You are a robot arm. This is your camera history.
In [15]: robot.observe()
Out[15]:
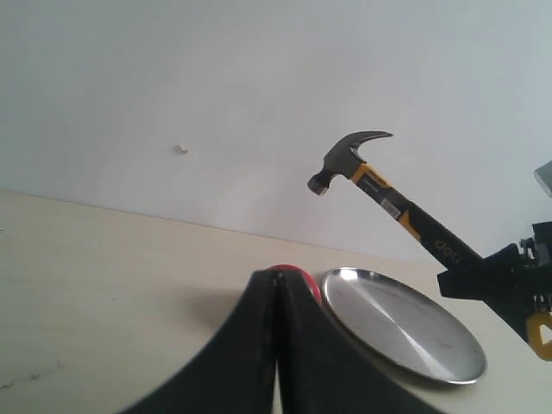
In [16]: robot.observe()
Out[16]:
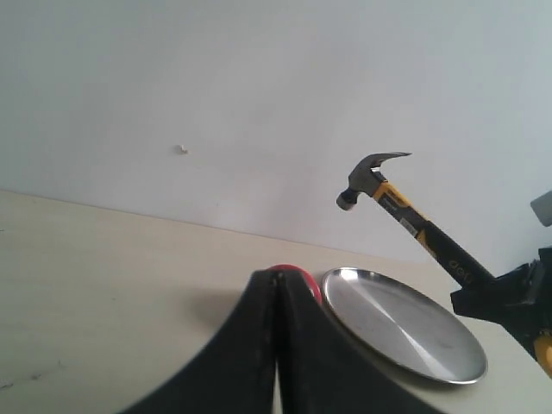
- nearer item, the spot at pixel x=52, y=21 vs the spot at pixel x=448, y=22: the spot at pixel x=52, y=21
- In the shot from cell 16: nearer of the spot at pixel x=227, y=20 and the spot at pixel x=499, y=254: the spot at pixel x=227, y=20
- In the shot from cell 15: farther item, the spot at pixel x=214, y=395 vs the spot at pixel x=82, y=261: the spot at pixel x=82, y=261
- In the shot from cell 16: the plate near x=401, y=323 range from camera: 66.4 cm
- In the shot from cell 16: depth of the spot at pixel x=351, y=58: 67.7 cm
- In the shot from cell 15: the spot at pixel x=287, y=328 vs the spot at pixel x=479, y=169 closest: the spot at pixel x=287, y=328
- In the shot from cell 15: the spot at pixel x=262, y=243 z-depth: 77.1 cm
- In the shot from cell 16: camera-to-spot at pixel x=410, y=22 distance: 67.8 cm
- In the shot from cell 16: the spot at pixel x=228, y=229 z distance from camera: 76.3 cm
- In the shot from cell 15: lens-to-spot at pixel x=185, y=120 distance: 65.1 cm
